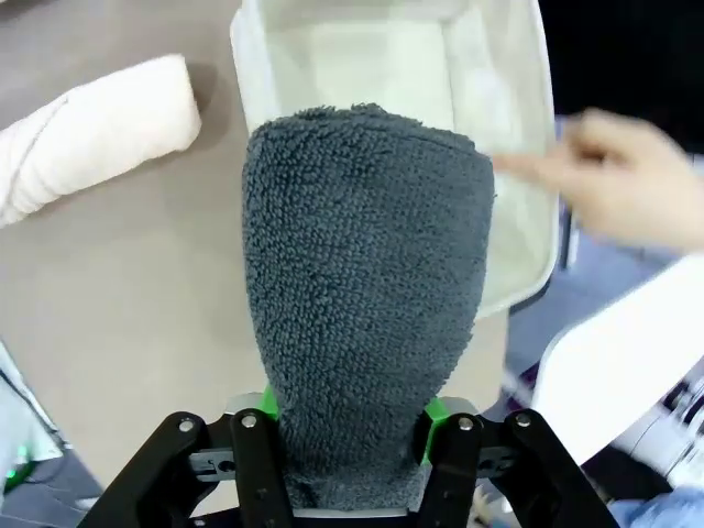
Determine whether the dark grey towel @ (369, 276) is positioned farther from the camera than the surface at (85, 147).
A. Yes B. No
B
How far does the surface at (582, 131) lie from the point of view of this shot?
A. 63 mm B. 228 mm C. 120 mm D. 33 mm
B
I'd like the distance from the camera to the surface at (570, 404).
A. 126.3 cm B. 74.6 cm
B
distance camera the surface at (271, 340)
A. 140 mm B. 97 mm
B
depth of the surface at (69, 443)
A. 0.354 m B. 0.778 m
A
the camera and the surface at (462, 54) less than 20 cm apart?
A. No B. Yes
A
